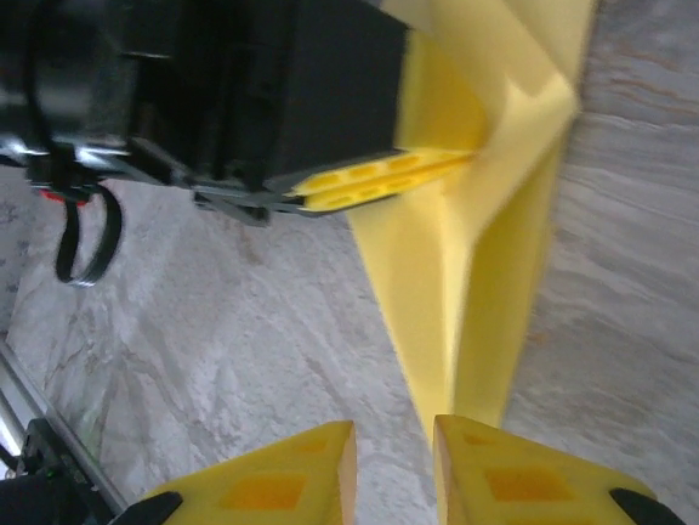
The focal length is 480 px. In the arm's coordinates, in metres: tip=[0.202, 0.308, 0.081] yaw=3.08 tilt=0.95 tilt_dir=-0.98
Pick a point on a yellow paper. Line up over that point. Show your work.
Yellow paper: at (454, 249)
Going straight down, the gripper lands at: (535, 421)
Offset right in the picture: about -0.020 m
Offset up in the picture: about 0.056 m
Picture right, in the arm's axes = (cos(yaw), sin(yaw)) = (cos(3.08), sin(3.08)) = (-0.998, 0.062)
Picture up, in the arm's axes = (-sin(yaw), cos(yaw)) = (-0.062, -0.998)
Move = offset right * picture right + offset up * picture up = -0.020 * (-0.998, 0.062) + 0.056 * (-0.062, -0.998) = (0.016, -0.057) m
New position = tip + move = (0.202, 0.308) + (0.016, -0.057) = (0.218, 0.251) m
Distance to move = sqrt(0.016^2 + (-0.057)^2) = 0.059 m
Lined up to begin with (within 0.02 m)? 0.059 >= 0.02, so no
